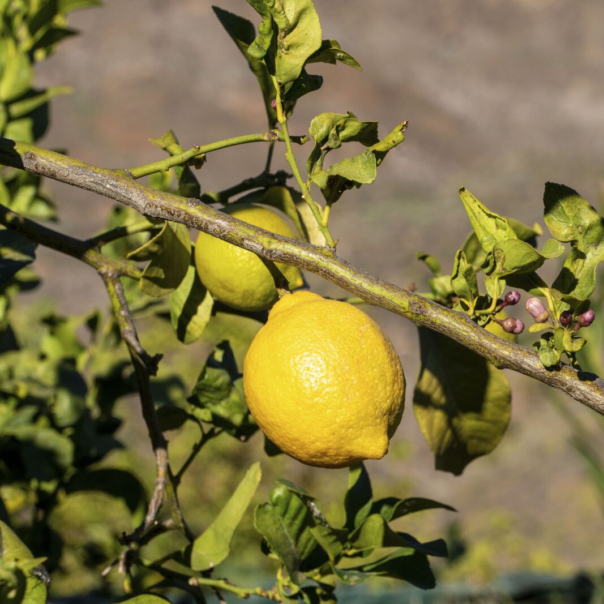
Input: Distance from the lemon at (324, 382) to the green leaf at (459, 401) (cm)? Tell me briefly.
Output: Close to 11.5 cm.
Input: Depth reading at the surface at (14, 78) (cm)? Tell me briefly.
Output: Looks like 78.3 cm.
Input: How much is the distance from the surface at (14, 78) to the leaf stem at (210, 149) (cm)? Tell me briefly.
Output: Close to 31.0 cm.
